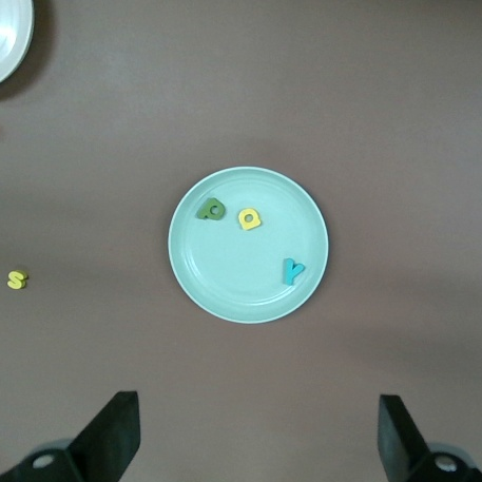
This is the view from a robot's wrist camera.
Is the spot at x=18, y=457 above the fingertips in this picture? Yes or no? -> no
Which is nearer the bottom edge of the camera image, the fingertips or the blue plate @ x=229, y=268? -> the fingertips
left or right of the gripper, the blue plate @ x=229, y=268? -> left
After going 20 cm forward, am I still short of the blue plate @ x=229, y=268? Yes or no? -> yes
